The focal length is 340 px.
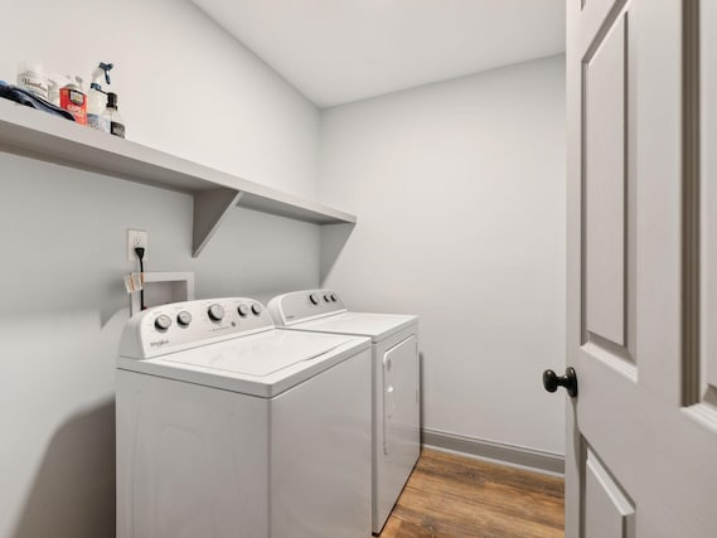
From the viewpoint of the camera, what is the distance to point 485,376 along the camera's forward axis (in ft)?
7.17

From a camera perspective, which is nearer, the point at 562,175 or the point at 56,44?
the point at 56,44

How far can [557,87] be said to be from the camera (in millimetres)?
2041

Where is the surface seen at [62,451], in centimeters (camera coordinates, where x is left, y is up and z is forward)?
(96, -59, 107)

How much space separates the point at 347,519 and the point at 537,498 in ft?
3.83

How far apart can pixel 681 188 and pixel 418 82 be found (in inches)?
87.1

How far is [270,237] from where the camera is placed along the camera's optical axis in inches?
81.8

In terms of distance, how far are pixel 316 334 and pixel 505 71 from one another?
1.97 metres

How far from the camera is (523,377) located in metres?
2.09

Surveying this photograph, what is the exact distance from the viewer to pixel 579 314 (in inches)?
31.3

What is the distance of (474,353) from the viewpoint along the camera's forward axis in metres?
2.21

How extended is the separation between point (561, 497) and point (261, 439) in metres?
1.78

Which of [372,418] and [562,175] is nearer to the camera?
[372,418]

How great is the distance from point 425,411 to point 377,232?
4.14 feet

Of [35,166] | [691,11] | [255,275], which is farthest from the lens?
[255,275]

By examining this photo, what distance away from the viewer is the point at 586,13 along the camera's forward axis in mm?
750

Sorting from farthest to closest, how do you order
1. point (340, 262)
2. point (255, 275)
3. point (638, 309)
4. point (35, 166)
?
point (340, 262)
point (255, 275)
point (35, 166)
point (638, 309)

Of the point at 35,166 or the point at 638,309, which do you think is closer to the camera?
the point at 638,309

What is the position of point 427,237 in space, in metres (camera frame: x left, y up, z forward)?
(-0.46, 0.21, 2.33)

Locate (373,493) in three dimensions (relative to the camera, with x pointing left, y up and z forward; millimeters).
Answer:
(-61, -966, 1480)

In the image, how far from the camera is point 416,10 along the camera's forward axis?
5.50 feet

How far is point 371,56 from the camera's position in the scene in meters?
2.03

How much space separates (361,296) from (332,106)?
4.84ft
